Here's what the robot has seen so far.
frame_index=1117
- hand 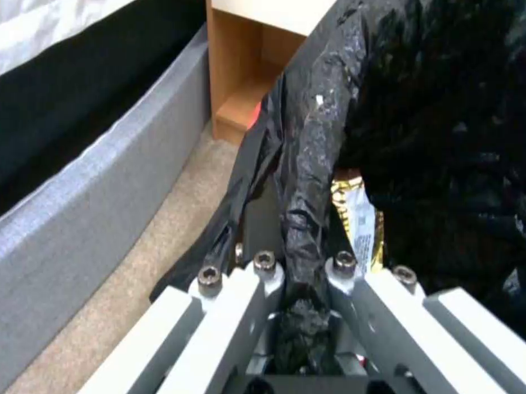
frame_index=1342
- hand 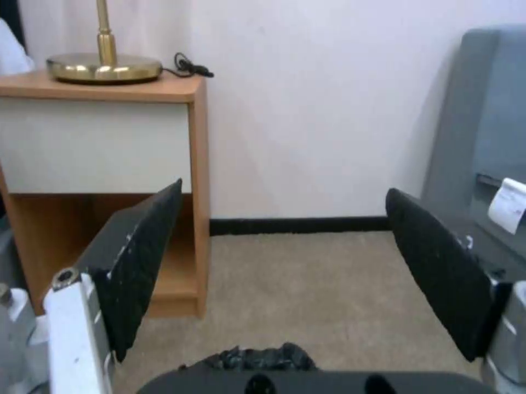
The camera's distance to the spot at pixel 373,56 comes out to 34.1 inches.
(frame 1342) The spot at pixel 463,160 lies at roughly 33.1 inches from the camera.
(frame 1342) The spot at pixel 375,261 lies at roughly 36.5 inches from the camera.
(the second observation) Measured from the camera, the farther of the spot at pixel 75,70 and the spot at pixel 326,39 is the spot at pixel 326,39.
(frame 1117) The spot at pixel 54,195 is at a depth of 15.8 inches.
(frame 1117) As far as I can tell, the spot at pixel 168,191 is 25.3 inches from the camera.
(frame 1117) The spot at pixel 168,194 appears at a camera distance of 25.7 inches.
